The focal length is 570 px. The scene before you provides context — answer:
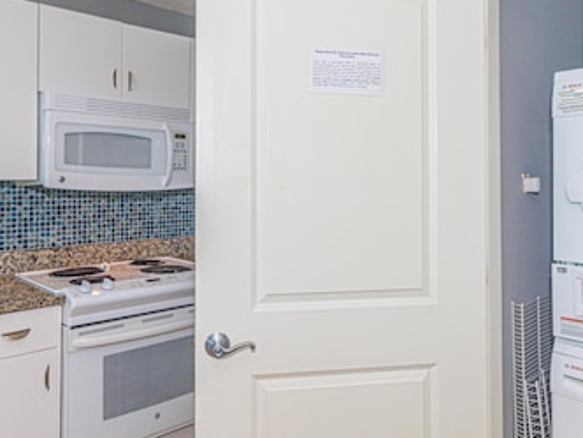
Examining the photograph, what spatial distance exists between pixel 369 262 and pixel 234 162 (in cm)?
45

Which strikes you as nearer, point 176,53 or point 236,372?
point 236,372

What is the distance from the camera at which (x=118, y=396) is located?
93.8 inches

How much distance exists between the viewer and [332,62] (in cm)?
151

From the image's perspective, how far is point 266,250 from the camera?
1507 millimetres

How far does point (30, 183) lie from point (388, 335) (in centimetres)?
188

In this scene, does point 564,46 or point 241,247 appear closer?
point 241,247

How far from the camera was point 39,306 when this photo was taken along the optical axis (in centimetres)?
212

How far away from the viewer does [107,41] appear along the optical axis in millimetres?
2594

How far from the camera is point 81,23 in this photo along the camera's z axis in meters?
2.50

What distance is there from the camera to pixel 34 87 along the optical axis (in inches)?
93.3

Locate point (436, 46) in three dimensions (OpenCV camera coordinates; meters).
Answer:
(0.40, -0.48, 1.56)

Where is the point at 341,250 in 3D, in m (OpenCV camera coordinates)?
(0.13, 0.08, 1.54)

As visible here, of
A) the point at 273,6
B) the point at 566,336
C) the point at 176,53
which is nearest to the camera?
the point at 273,6

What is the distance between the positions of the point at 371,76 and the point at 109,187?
155 cm

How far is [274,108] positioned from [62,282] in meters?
1.42

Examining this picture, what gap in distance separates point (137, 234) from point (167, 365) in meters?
0.87

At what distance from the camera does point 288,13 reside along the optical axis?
4.86 feet

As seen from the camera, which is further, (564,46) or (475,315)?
(564,46)

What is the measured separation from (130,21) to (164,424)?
2073 millimetres

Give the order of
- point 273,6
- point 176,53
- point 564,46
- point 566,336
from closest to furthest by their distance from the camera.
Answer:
point 273,6 → point 566,336 → point 564,46 → point 176,53

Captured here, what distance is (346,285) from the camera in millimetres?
1550

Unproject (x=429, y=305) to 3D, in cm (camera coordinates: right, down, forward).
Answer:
(38, 24, 159)
